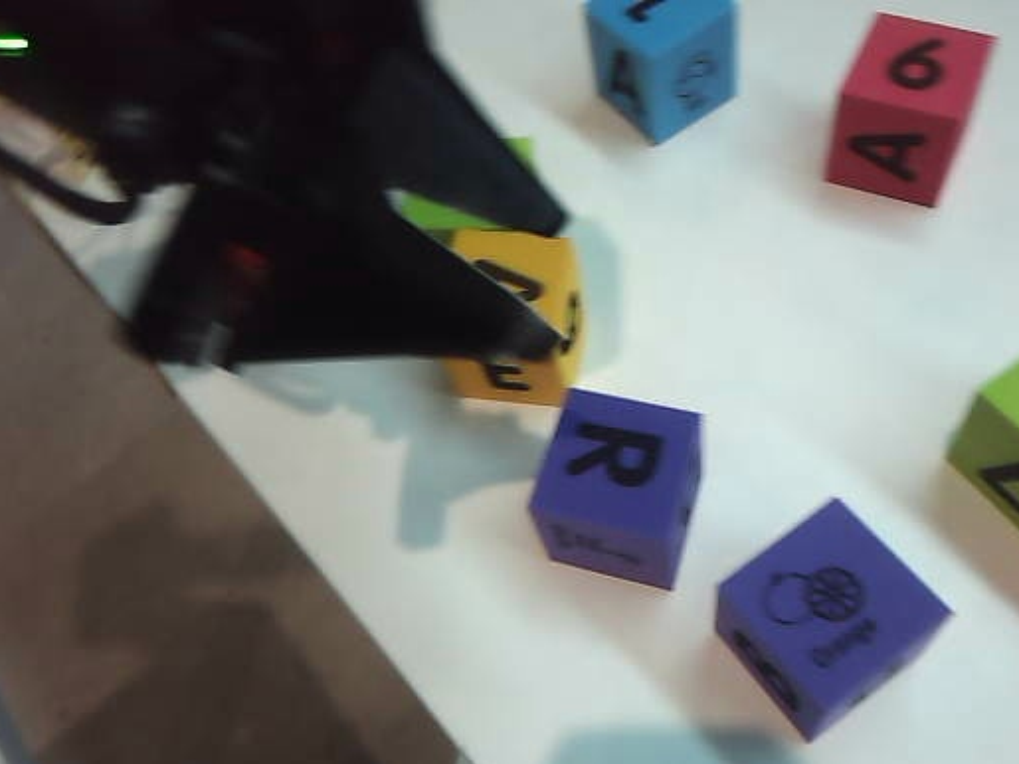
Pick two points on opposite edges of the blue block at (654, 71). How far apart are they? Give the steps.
Real size ≈ 6.6 cm
Edge pixels: (596, 71), (735, 71)
Size in the image = 735 - 596 = 139 px
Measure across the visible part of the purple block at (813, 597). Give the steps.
Real size ≈ 5.2 cm
Edge pixels: (772, 547), (882, 680)
Size in the image = √((882 - 772)² + (680 - 547)²) = 173 px
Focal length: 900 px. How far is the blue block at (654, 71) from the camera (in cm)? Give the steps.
Depth = focal length · real size / size in the image = 900 · 6.6 / 139 = 42.7 cm
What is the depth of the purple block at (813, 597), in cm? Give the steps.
Depth = focal length · real size / size in the image = 900 · 5.2 / 173 = 27.1 cm
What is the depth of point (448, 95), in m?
0.26
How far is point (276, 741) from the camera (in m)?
1.11
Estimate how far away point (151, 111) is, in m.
0.20
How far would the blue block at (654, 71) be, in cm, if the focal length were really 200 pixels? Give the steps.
Depth = focal length · real size / size in the image = 200 · 6.6 / 139 = 9.5 cm
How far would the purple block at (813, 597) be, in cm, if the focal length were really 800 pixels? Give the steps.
Depth = focal length · real size / size in the image = 800 · 5.2 / 173 = 24.0 cm
